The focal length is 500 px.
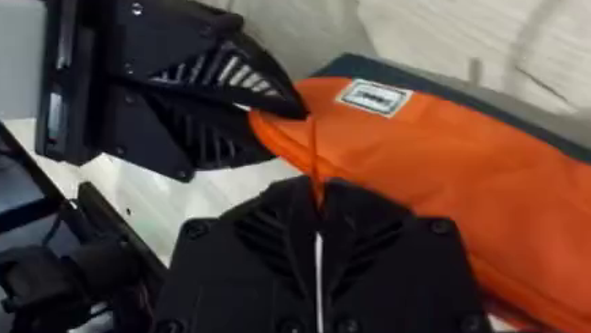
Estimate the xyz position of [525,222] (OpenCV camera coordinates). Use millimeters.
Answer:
(93, 23, 199)

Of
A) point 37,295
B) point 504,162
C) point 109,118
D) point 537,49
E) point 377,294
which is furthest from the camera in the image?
point 37,295

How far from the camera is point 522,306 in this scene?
0.607ft

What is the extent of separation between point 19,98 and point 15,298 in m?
0.284

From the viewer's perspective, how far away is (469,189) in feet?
0.681

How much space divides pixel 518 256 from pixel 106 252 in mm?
453

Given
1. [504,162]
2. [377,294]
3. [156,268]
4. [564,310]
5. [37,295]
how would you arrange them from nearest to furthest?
[377,294], [564,310], [504,162], [37,295], [156,268]

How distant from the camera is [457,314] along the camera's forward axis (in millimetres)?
115

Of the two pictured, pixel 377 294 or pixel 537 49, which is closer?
pixel 377 294

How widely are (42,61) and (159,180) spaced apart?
270 mm

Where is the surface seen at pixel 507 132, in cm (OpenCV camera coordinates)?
(9.8, -1.6, 22.5)

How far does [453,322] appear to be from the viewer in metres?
0.114

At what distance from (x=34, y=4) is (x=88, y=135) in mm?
65

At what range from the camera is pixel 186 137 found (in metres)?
0.261

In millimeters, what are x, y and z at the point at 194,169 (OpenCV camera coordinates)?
(-52, 1, 260)

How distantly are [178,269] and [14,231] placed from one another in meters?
2.672

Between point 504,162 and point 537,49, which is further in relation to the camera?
point 537,49

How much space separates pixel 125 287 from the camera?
1.803ft

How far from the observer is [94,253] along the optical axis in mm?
532

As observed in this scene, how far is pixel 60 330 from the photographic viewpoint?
1.608 ft

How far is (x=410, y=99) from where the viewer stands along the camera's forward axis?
0.813ft

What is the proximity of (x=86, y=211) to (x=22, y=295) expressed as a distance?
163 millimetres

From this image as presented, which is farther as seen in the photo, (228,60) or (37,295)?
(37,295)
